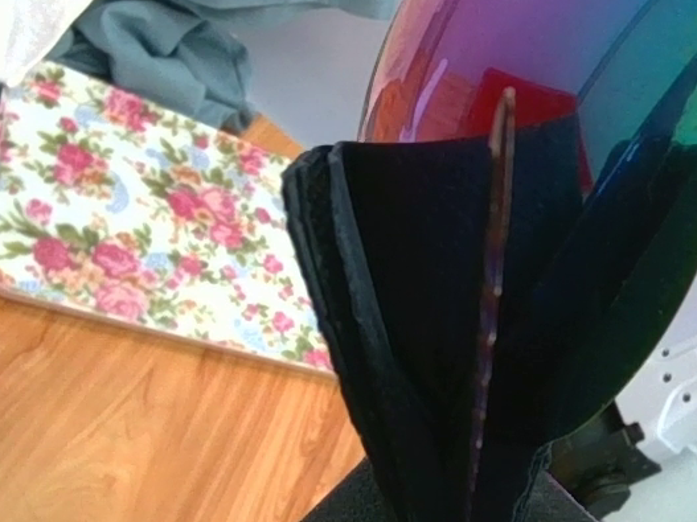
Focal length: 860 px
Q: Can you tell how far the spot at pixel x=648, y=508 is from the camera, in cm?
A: The spot at pixel x=648, y=508 sits 76.3 centimetres from the camera.
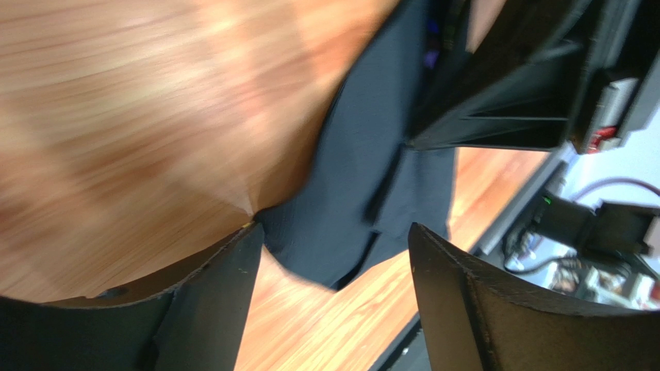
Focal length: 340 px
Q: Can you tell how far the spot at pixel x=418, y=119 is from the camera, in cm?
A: The spot at pixel x=418, y=119 sits 19.9 centimetres from the camera.
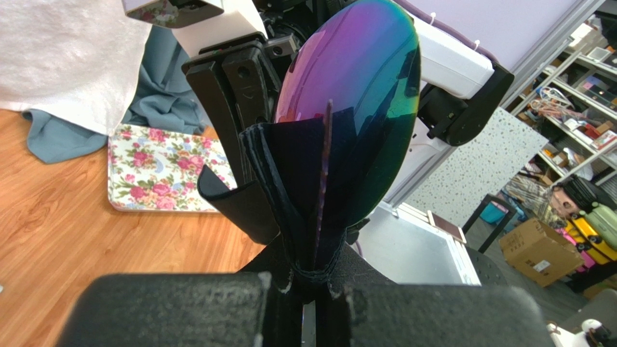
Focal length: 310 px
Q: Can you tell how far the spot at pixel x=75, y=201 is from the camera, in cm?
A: The spot at pixel x=75, y=201 sits 47.1 centimetres from the camera.
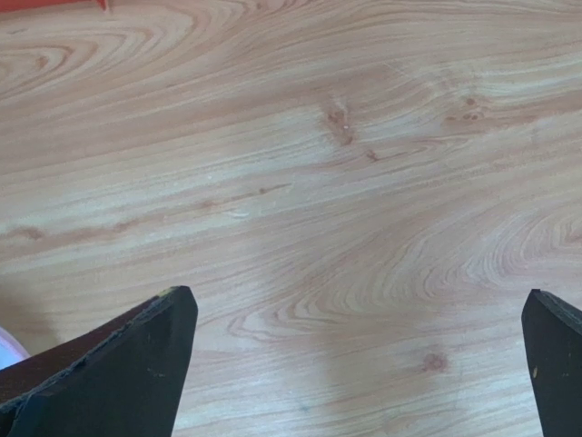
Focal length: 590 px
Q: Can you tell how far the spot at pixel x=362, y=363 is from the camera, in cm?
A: The spot at pixel x=362, y=363 sits 37.6 centimetres from the camera.
